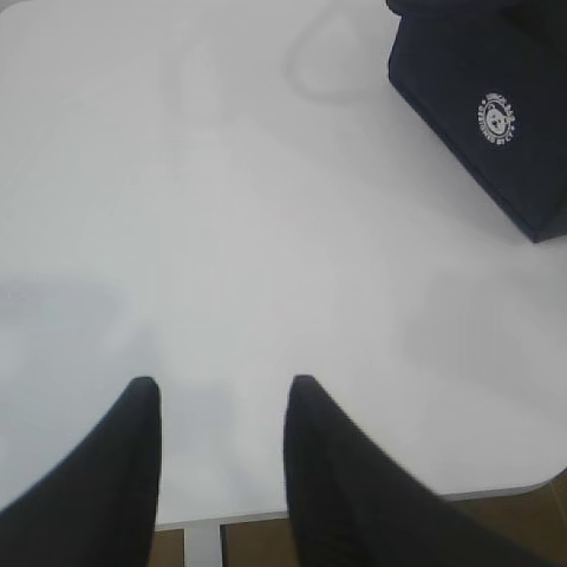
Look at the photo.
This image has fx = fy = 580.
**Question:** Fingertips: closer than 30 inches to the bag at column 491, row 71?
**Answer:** Yes

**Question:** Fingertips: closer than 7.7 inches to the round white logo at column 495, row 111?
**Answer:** No

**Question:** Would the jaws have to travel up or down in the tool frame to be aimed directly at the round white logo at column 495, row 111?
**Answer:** Up

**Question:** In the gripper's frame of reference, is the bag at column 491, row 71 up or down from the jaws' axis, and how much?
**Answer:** 2.1 inches up

